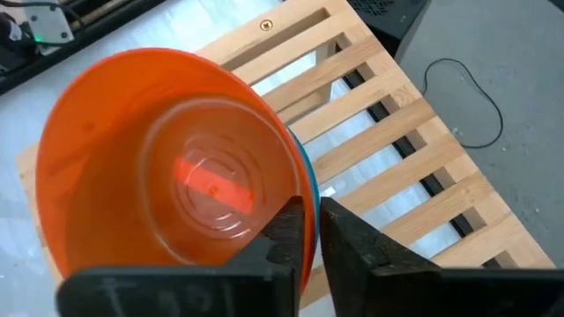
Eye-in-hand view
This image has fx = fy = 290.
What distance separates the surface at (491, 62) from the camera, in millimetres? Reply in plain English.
That's 1284 mm.
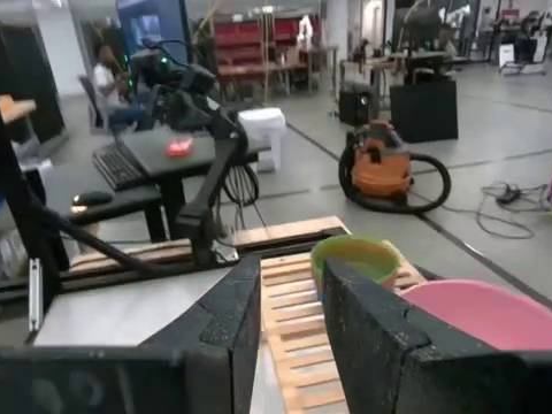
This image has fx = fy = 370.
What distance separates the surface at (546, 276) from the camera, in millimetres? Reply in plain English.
That's 2254 mm.
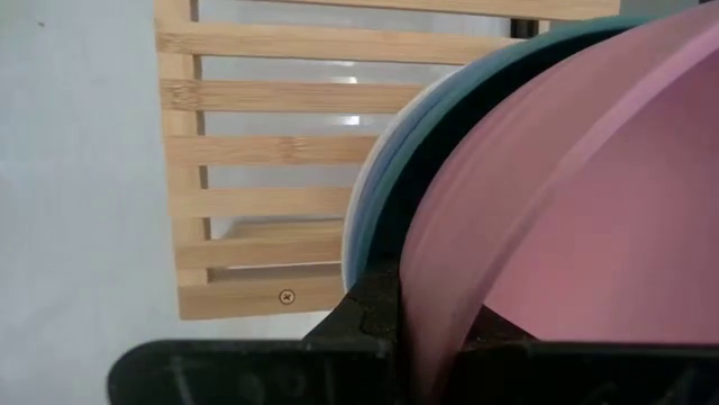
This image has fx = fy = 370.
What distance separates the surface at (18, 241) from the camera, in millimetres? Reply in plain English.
That's 327 mm.
